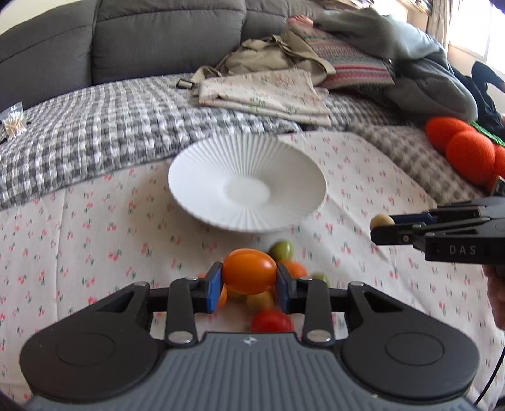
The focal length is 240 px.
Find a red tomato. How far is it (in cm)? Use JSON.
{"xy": [271, 321], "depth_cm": 18.4}
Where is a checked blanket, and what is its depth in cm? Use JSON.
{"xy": [94, 126], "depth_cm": 34.4}
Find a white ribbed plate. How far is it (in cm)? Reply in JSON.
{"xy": [249, 218], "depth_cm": 27.6}
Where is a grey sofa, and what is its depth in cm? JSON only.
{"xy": [126, 38], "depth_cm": 57.1}
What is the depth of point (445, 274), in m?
0.25
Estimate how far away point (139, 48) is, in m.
0.60
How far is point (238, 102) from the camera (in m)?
0.45
